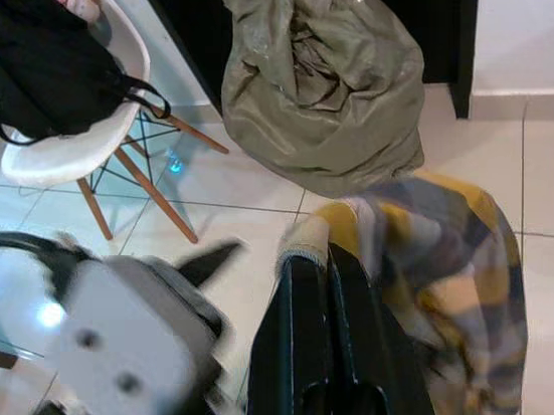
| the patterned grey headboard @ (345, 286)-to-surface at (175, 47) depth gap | not in frame |
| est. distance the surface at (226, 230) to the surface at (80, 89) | 51.8 centimetres |
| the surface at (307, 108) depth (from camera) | 89.4 centimetres |
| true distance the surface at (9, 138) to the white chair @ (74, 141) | 21.5 centimetres |
